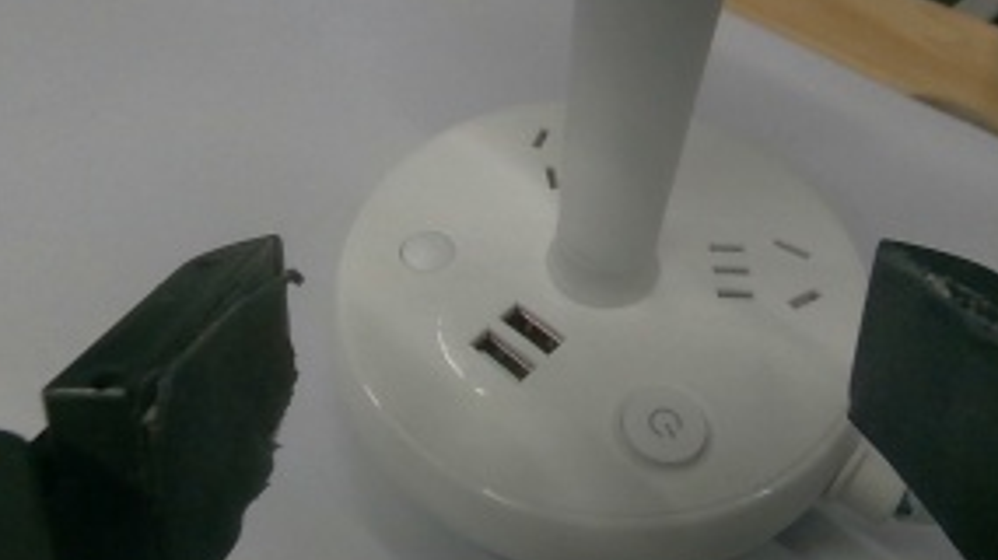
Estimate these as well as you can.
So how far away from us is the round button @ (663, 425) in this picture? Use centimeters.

Approx. 14.1 cm.

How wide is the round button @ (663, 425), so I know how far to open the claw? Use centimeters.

Approx. 1.6 cm.

